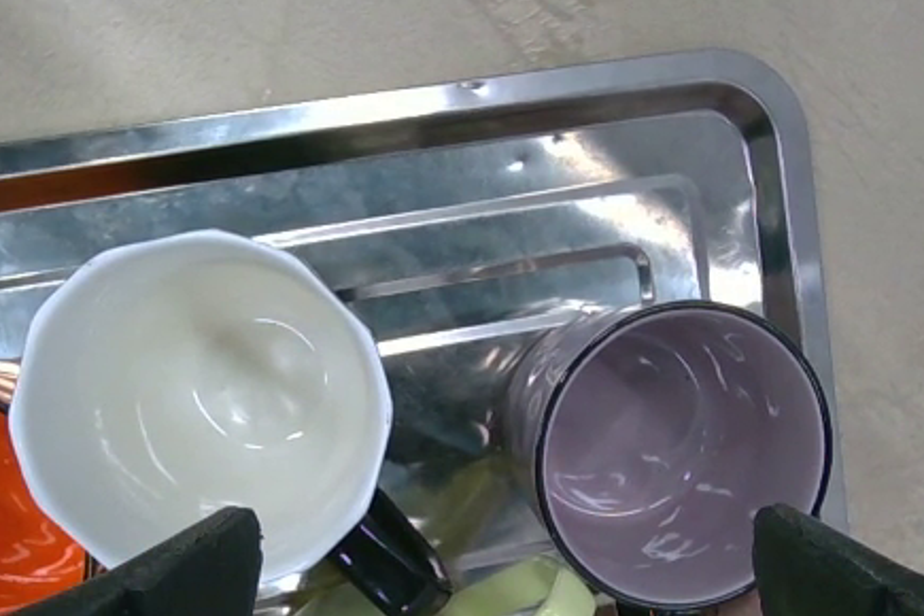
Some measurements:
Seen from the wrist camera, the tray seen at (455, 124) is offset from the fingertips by 1.8 centimeters to the left.
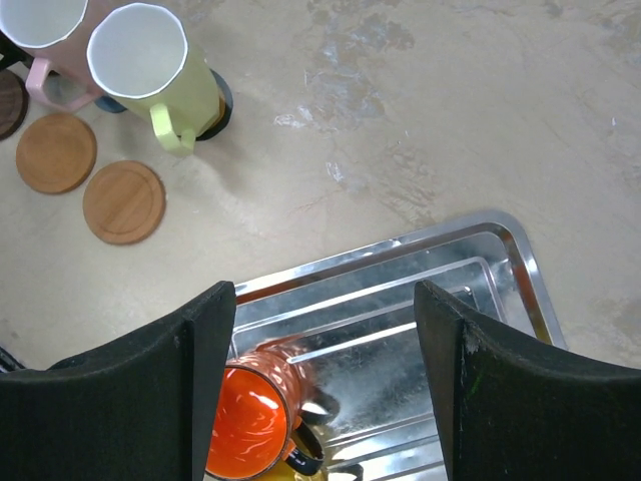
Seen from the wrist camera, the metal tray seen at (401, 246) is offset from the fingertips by 7.4 centimeters to the right.
